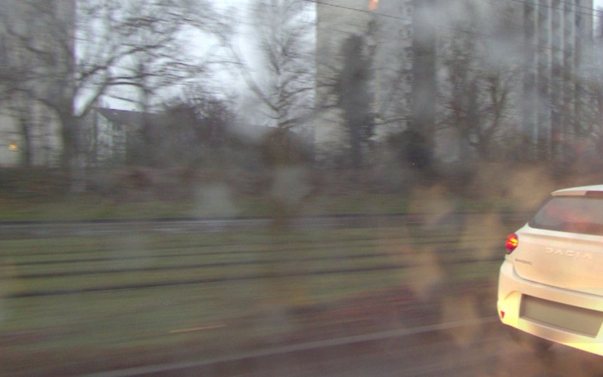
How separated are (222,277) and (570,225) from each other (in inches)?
210

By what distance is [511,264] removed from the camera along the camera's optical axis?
3777 mm

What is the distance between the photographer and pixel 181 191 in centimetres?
2604

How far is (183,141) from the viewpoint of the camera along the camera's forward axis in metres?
30.7

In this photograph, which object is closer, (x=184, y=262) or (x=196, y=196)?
(x=184, y=262)

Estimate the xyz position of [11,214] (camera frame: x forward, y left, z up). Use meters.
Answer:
(20.24, 9.95, -0.87)

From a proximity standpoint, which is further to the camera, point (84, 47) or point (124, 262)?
point (84, 47)

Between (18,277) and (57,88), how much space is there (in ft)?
98.0

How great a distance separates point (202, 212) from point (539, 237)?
804 inches

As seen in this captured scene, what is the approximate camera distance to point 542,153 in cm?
3989

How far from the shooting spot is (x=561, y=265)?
349 cm

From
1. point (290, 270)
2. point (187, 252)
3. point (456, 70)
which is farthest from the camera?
point (456, 70)

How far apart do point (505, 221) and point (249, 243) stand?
9054 millimetres

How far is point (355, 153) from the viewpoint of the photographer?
115ft

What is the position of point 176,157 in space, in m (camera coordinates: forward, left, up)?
(30.24, 6.53, 1.56)

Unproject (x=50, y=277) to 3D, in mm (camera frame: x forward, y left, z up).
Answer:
(7848, 3346, -1148)

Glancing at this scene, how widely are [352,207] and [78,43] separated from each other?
16.0 metres

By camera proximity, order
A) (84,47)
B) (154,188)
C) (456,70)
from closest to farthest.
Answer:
(154,188) → (456,70) → (84,47)

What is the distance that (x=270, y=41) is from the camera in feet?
18.7

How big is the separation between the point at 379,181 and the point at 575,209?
1109 inches

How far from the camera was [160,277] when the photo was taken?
802 centimetres

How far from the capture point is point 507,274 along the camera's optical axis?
3.80m
